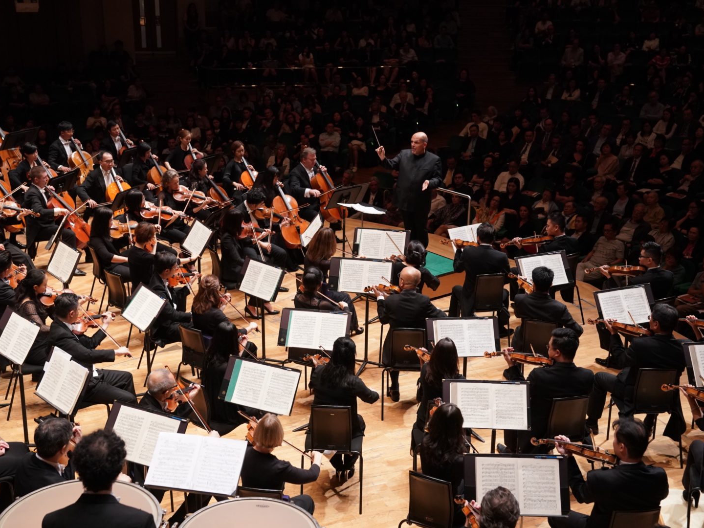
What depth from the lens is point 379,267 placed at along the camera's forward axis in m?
6.22

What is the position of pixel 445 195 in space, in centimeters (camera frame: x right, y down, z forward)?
(135, -99, 1064)

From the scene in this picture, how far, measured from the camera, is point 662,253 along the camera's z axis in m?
8.11

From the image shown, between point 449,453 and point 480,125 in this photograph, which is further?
point 480,125

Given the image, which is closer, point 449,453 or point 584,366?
point 449,453

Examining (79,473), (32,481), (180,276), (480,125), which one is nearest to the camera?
(79,473)

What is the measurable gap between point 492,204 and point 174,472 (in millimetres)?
6782

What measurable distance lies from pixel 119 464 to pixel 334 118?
1027 centimetres

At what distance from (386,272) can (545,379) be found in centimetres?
183

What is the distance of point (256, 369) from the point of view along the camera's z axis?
4659 mm

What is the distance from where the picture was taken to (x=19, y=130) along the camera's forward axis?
996cm

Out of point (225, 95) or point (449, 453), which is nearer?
point (449, 453)

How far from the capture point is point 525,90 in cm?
1502

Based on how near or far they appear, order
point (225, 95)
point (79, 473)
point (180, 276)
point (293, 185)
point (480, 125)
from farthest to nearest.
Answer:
point (225, 95)
point (480, 125)
point (293, 185)
point (180, 276)
point (79, 473)

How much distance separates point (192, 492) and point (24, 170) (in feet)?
21.2

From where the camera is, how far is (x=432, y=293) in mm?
8101

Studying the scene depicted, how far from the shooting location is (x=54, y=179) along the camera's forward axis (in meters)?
7.92

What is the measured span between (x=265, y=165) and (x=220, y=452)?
8.31 m

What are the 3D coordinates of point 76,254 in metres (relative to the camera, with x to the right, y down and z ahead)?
(-2.41, -0.08, 6.34)

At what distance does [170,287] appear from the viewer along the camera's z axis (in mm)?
6363

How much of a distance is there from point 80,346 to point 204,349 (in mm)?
910

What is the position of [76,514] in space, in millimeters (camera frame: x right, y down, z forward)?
(-1099, 997, 2885)

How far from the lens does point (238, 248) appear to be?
747 centimetres
